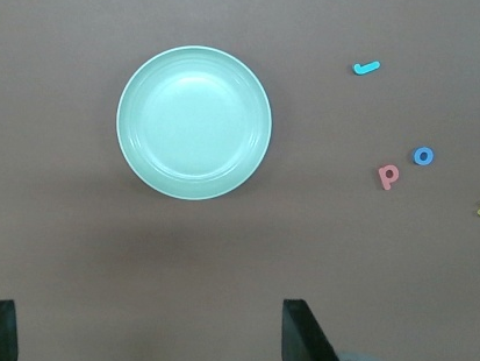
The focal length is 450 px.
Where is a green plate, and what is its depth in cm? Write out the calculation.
Location: (194, 111)
Endpoints: (117, 123), (271, 123)
Apparent size = 271 - 117 = 154 px
Actual size: about 19.7 cm
Depth = focal length * actual size / apparent size = 450 * 19.7 / 154 = 57.6 cm
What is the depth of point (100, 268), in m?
0.633
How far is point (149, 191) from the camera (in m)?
0.616
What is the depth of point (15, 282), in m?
0.638
